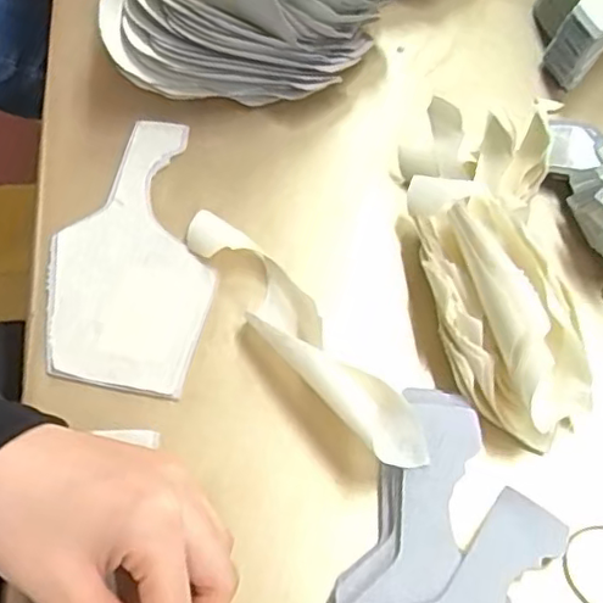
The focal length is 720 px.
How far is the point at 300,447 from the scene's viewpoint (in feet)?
1.166

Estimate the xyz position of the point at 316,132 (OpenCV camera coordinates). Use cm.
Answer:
(1.0, -11.1, 46.2)

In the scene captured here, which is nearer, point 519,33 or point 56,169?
point 56,169

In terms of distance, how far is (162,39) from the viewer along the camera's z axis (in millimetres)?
444

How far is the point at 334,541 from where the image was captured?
332 millimetres

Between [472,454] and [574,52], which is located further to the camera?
[574,52]

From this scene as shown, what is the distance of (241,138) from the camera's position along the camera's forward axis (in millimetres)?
460

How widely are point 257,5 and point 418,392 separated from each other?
25.5cm

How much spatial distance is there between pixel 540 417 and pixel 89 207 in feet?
0.911

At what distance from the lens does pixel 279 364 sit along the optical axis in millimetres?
372

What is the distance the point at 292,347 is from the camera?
1.146 ft

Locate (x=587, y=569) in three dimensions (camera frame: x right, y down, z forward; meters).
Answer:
(0.130, 0.121, 0.326)

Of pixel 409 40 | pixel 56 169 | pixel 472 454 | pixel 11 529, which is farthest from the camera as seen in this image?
pixel 409 40

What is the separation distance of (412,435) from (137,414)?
0.137 m

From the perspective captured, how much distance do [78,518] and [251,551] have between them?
0.300 feet

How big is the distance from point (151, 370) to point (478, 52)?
1.068 ft

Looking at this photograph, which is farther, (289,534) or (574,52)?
(574,52)

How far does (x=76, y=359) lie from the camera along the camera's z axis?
371mm

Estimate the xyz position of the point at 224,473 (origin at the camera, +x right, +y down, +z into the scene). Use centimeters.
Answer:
(-3.6, 8.2, 35.0)

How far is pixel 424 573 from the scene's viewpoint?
12.18 inches

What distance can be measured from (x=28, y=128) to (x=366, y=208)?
3.705 ft

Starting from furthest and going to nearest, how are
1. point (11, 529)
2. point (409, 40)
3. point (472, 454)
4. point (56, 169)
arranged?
point (409, 40) > point (56, 169) > point (472, 454) > point (11, 529)

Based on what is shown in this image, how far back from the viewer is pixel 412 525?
32.1 cm
